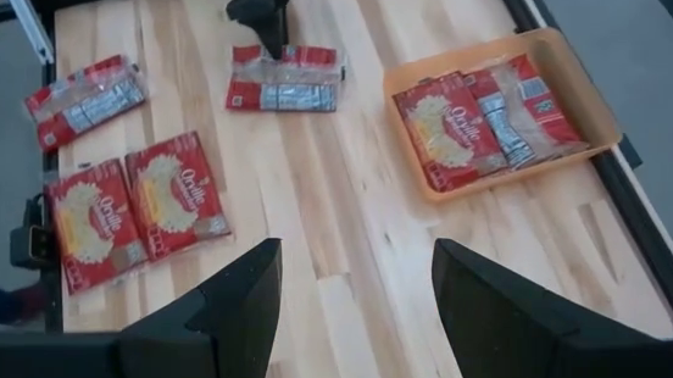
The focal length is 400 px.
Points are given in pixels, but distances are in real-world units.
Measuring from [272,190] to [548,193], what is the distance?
0.360 m

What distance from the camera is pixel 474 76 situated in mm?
546

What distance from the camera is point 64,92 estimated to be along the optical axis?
1.824ft

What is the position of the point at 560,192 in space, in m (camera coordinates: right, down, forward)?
(0.292, 0.004, 0.524)

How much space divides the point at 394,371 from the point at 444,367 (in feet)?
0.177

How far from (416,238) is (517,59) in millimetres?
292

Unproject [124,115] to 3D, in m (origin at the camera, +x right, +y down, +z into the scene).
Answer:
(-0.313, -0.109, 0.566)

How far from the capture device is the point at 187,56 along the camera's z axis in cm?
60.5

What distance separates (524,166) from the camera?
506 millimetres

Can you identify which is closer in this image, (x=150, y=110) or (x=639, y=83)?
(x=150, y=110)

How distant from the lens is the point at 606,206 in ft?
1.686

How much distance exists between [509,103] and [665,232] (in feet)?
0.794

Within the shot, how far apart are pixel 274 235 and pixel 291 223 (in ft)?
0.086

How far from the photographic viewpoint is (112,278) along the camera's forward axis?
0.476m

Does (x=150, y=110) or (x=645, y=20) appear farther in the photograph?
(x=645, y=20)

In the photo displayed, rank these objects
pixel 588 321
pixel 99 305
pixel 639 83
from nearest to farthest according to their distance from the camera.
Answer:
pixel 588 321 < pixel 99 305 < pixel 639 83

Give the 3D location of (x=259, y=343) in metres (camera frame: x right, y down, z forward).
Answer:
(-0.016, 0.033, 0.082)

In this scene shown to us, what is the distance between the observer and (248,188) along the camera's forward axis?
51.6 centimetres

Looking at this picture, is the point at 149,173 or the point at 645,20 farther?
the point at 645,20

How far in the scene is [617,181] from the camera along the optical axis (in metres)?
0.527

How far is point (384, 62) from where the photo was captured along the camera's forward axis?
1.977 feet

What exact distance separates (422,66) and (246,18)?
0.235 m

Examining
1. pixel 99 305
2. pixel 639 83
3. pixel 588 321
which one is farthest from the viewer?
pixel 639 83
